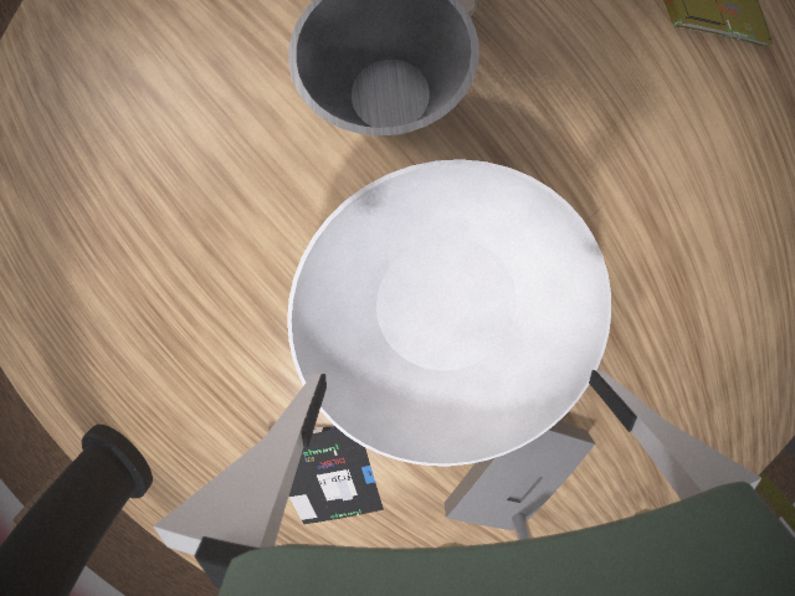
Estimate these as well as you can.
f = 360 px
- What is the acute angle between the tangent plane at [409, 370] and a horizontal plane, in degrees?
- 28 degrees
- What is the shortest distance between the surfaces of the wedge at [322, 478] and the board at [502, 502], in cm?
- 5.3 centimeters
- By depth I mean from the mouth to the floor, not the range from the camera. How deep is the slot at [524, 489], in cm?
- 0.4 centimeters
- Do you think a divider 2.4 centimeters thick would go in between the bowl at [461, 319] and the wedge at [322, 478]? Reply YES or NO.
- YES
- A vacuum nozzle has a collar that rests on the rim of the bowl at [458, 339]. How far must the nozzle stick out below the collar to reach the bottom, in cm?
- 4.6 centimeters
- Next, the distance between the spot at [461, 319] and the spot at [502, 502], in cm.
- 16.2 centimeters
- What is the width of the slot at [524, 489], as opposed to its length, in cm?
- 1.5 centimeters
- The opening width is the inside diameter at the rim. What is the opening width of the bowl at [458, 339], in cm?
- 16.2 centimeters
